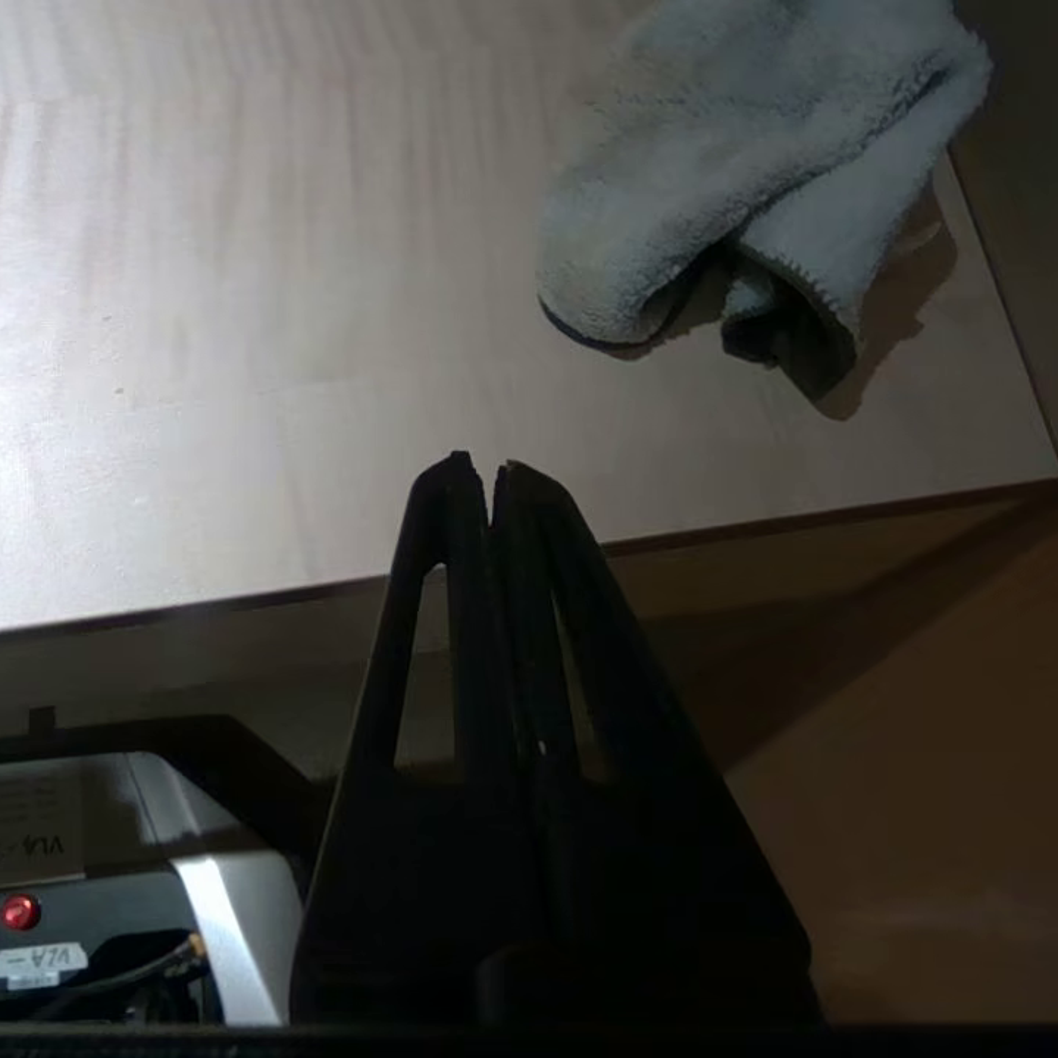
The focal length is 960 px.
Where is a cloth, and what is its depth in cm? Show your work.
Location: (757, 162)
Endpoints: (603, 91), (899, 235)
Apparent size = √((899 − 603)² + (235 − 91)²) = 329 px
Real size ≈ 10.1 cm
Distance = focal length × real size / apparent size = 960 × 10.1 / 329 = 29.5 cm
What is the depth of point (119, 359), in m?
0.328
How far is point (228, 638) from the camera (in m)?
0.335
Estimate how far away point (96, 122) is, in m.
0.354
